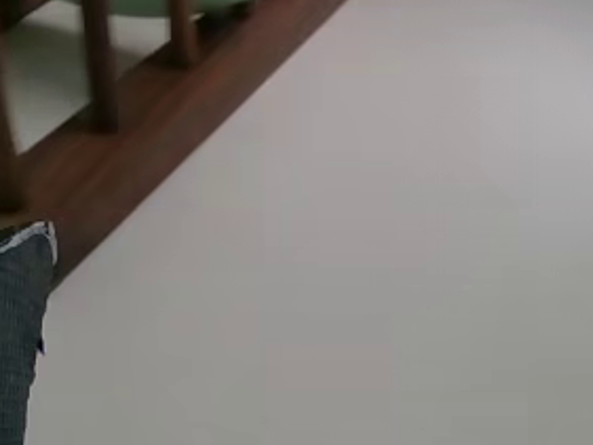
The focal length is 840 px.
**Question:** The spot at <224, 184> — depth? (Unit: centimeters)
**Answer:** 23.6 centimeters

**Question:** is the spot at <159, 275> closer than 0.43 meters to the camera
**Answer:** yep

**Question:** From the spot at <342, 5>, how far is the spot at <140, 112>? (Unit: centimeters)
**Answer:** 12.7 centimeters

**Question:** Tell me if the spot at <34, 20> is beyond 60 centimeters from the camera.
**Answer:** nope

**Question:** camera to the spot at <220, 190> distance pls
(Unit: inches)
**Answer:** 9.2 inches

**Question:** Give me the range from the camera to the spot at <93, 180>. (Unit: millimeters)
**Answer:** 205 millimeters

